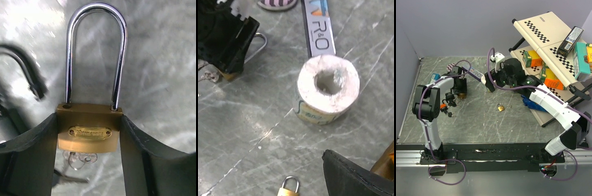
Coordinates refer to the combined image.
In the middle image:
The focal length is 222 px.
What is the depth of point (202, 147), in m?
0.435
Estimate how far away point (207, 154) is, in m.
0.432
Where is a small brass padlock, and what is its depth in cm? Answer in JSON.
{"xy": [287, 194], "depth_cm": 40.0}
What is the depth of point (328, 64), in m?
0.353
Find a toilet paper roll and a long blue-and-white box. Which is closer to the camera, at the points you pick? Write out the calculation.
Toilet paper roll: at (328, 88), depth ≈ 35.9 cm
Long blue-and-white box: at (319, 23), depth ≈ 43.2 cm
Comparison: 35.9 < 43.2
Answer: toilet paper roll
